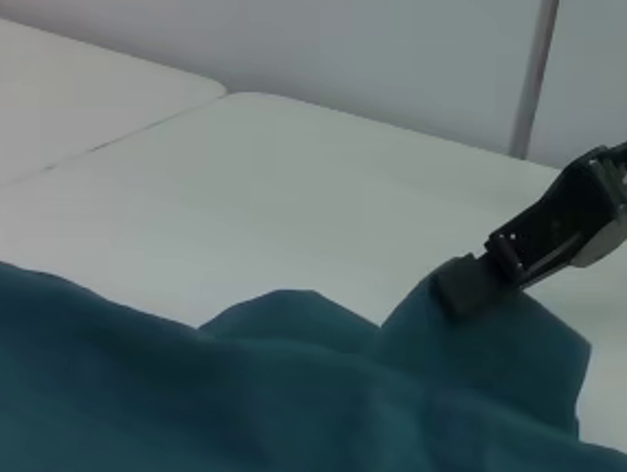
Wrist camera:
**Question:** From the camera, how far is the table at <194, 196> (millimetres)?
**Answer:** It's 667mm away.

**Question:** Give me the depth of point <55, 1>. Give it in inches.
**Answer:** 35.7in from the camera.

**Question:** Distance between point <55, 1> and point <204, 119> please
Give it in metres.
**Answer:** Best guess: 0.184m.

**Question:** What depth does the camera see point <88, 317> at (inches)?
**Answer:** Close to 19.5in.

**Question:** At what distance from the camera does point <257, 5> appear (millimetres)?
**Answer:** Somewhere near 848mm.

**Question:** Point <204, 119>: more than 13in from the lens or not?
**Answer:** yes

